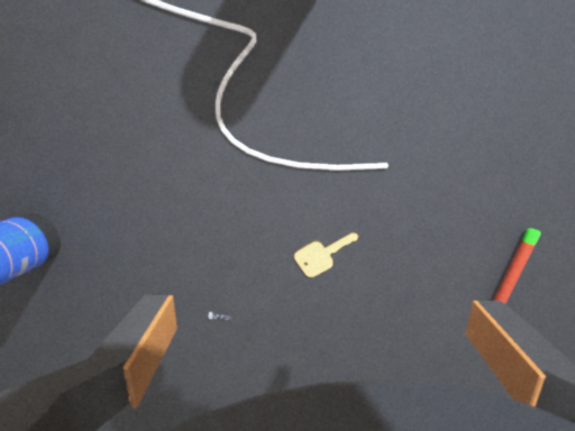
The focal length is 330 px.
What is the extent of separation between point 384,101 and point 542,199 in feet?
0.459

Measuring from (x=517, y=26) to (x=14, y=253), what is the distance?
424mm

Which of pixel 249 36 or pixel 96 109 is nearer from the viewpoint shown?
pixel 249 36

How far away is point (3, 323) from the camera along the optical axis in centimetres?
37.5

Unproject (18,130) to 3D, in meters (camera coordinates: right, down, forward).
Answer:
(-0.246, -0.078, 0.301)

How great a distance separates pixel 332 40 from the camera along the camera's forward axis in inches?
9.40

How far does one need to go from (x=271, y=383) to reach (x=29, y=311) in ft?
0.910

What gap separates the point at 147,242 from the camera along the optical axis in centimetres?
31.4

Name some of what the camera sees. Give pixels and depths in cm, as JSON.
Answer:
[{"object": "pen", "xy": [517, 265], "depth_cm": 25.6}, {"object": "bolt", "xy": [219, 315], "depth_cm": 31.9}, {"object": "key", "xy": [320, 255], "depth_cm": 28.5}]

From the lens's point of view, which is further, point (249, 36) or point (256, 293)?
point (256, 293)

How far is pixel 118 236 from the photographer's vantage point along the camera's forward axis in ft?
1.039

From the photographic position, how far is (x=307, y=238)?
0.286 meters

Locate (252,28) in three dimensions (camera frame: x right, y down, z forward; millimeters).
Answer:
(-26, -139, 245)

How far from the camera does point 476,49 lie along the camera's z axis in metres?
0.226

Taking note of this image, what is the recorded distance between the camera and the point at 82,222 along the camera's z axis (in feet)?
1.046

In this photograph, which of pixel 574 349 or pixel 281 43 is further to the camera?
pixel 574 349

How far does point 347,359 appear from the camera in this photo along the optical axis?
0.316 m

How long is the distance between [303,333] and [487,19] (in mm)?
288
